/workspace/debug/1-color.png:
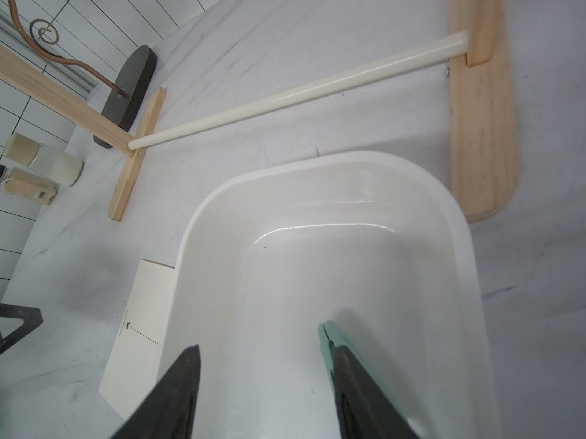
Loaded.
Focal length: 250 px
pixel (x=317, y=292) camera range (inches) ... 7.0
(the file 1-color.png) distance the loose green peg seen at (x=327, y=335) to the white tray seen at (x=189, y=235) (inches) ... 4.4
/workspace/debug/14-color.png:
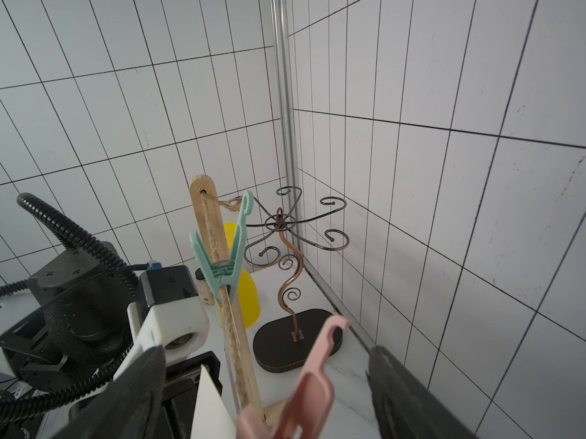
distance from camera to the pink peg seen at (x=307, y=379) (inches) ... 3.5
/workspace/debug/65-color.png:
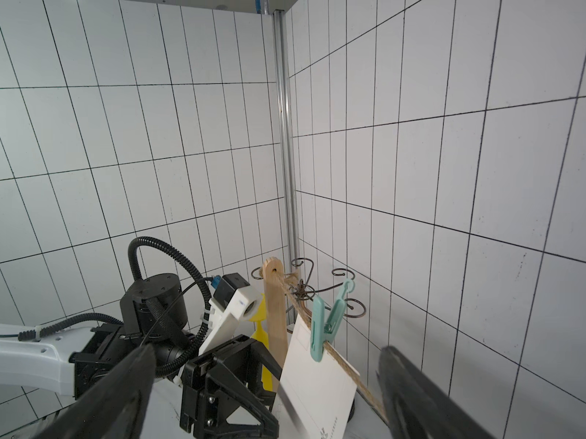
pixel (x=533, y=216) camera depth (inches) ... 13.2
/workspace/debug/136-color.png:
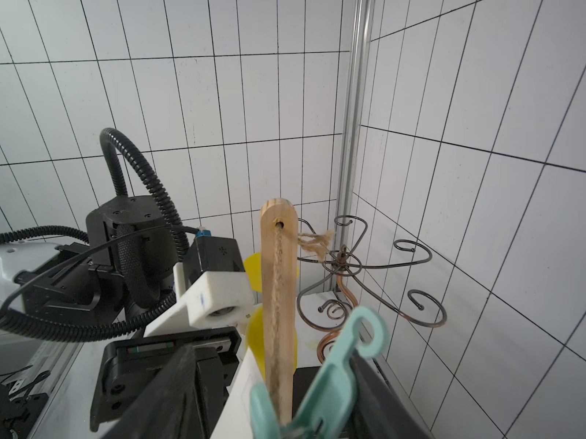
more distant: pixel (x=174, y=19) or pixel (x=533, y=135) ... pixel (x=174, y=19)
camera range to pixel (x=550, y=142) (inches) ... 11.2
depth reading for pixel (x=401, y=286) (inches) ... 21.1
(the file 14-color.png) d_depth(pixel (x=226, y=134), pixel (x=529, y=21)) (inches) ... 17.0
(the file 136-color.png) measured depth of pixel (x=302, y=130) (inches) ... 24.2
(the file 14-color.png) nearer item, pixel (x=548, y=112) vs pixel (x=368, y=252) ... pixel (x=548, y=112)
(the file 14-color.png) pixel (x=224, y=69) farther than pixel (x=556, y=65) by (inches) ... 14.9
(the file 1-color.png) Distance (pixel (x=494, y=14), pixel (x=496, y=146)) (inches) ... 2.6
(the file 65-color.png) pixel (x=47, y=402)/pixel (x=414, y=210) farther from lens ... pixel (x=47, y=402)
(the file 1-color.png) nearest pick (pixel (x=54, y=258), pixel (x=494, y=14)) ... pixel (x=494, y=14)
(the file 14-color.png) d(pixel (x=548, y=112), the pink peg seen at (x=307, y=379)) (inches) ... 11.8
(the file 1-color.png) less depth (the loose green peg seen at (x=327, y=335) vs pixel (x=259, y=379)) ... loose green peg seen at (x=327, y=335)
